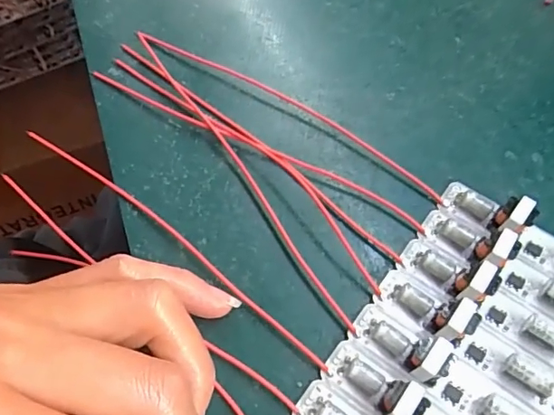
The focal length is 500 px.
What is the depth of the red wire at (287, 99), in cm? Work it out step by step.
Edge pixels: (151, 57), (431, 187)
Physical size ≈ 12.4 cm
Apparent size = √((431 − 151)² + (187 − 57)²) = 309 px
Distance = focal length × physical size ÷ apparent size = 500 × 12.4 ÷ 309 = 20.1 cm
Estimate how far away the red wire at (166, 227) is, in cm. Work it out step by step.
Edge pixels: (31, 131), (326, 367)
Physical size ≈ 13.2 cm
Apparent size = √((326 − 31)² + (367 − 131)²) = 378 px
Distance = focal length × physical size ÷ apparent size = 500 × 13.2 ÷ 378 = 17.5 cm
